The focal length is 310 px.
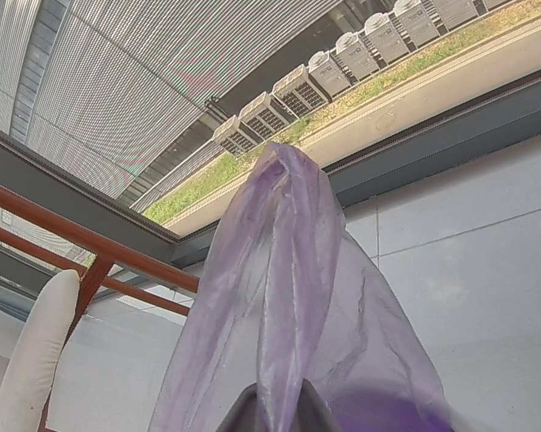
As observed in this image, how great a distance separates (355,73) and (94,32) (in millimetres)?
502

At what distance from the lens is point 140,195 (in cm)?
96.5

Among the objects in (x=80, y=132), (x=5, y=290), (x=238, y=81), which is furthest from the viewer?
(x=5, y=290)

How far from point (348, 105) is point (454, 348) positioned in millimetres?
460

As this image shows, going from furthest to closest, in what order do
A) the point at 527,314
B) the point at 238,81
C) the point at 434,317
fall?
the point at 238,81, the point at 434,317, the point at 527,314

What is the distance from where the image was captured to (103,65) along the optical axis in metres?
0.573

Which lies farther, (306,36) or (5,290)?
(5,290)

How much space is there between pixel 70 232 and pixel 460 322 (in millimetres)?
573

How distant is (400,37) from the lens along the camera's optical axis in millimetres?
448

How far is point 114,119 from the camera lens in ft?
2.306

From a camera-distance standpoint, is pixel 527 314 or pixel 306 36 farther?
pixel 306 36

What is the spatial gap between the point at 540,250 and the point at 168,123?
2.453 ft

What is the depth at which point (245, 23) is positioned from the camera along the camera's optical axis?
47.5 centimetres

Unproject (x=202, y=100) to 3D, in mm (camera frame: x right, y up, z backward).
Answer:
(-143, 239, -628)

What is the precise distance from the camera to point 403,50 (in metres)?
0.465

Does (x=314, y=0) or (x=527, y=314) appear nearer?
(x=527, y=314)

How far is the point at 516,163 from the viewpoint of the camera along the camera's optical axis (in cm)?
43.4

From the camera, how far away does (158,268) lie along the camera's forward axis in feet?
1.565

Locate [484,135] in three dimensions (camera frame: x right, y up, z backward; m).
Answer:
(0.359, 0.138, -0.454)

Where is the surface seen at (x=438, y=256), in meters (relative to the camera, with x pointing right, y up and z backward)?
(0.273, -0.066, -0.471)

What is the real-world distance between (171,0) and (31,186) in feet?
2.419

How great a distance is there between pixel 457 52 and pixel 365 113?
8.13 inches

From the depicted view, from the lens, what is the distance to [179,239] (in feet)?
3.683
